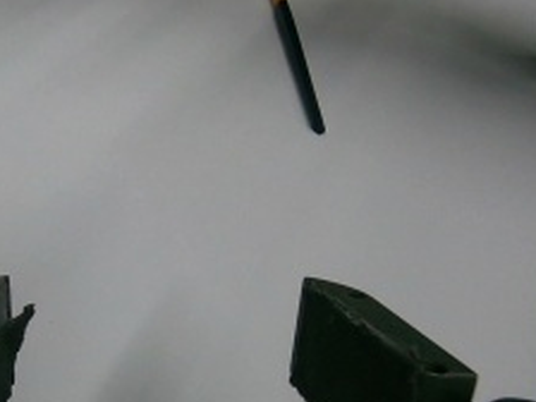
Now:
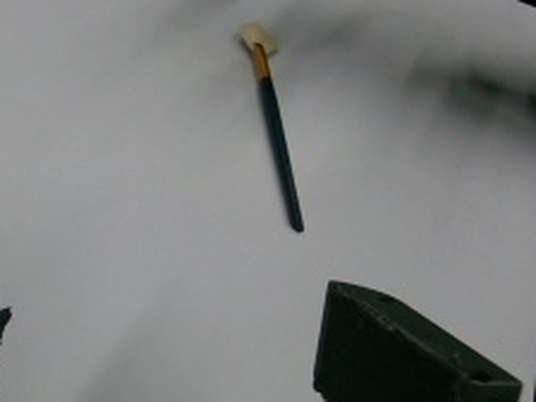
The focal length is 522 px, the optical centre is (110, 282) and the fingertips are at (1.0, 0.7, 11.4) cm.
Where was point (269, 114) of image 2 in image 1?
[286, 31]
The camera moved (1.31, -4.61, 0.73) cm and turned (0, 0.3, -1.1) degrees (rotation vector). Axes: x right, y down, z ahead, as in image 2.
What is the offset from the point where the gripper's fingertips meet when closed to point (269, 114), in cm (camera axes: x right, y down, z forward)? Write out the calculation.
Match in image 1: (286, 31)
Lens distortion: small
Without the rotation = (286, 31) rotated by (0, -0.3, 1.1) degrees = (288, 35)
Parallax in y = 35 − 114 = -79 px
Pixels from centre = 35 − 282 = -247 px
Depth = (focal length × move down − pixels from centre × move ahead) / parallax = (522 × (-4.61) − (-247) × 0.73) / (-79) = (-2406.42 − (-180.31)) / (-79) = -2226.11 / (-79) = 28.2 cm
Right of the camera = (x − centre x) × depth / focal length = (269 − 110) × 28.2 / 522 = 8.6 cm
Down from the camera = (y − centre y) × depth / focal length = (114 − 282) × 28.2 / 522 = -9.1 cm
From the fingertips = (right, down, depth) − fingertips = (8.6, -9.1, 28.2) − (1.0, 0.7, 11.4) = (7.6, -9.8, 16.8) cm
Would closing now pinch that exact spot? no
